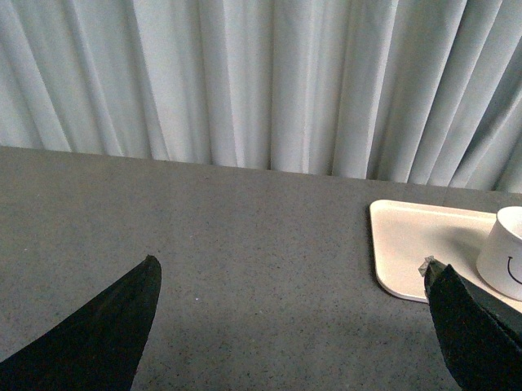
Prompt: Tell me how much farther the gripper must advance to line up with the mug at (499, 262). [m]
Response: The mug at (499, 262) lies ahead of the gripper tips, along the gripper axis, by 0.221 metres.

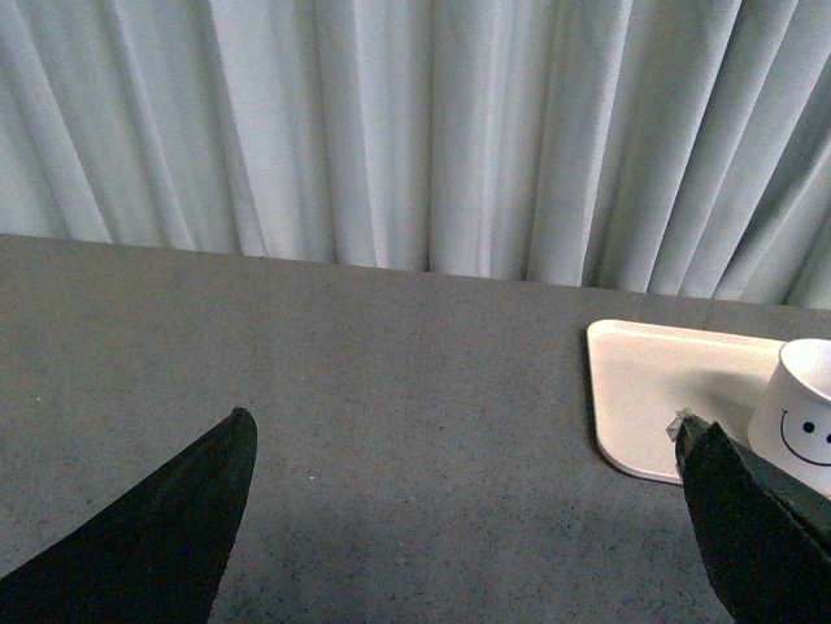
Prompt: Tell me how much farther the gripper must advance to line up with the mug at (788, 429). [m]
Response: The mug at (788, 429) lies ahead of the gripper tips, along the gripper axis, by 0.220 metres.

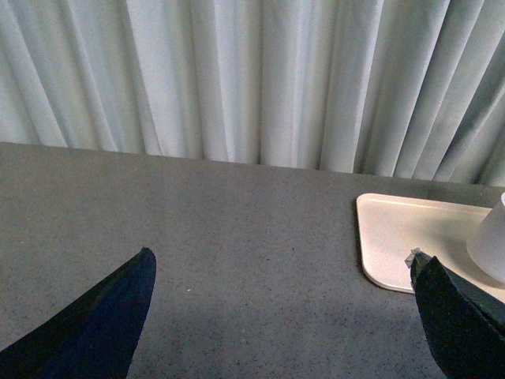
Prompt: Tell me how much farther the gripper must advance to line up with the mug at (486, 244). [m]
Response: The mug at (486, 244) lies ahead of the gripper tips, along the gripper axis, by 0.222 metres.

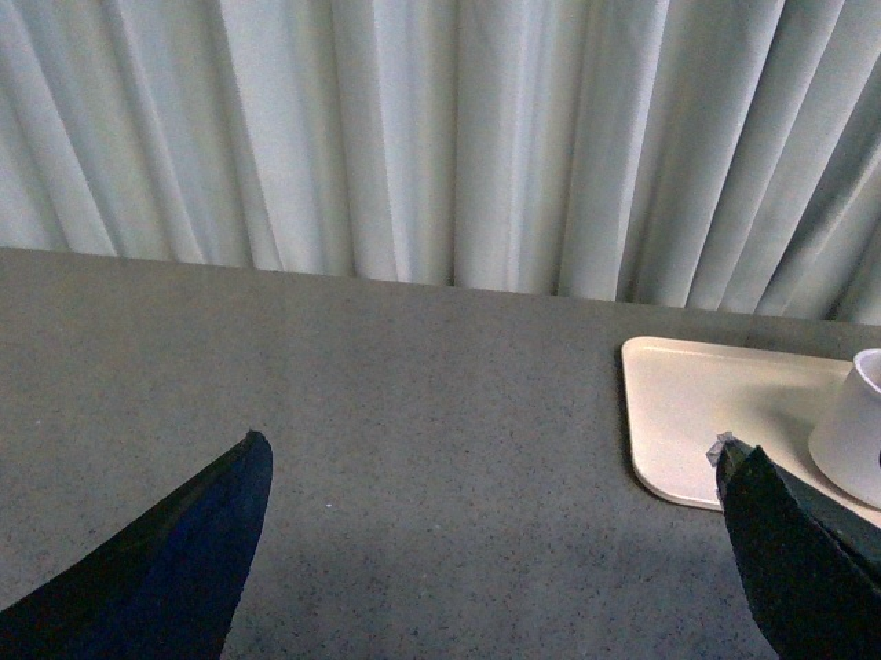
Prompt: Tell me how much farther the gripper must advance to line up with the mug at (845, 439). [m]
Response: The mug at (845, 439) lies ahead of the gripper tips, along the gripper axis, by 0.220 metres.

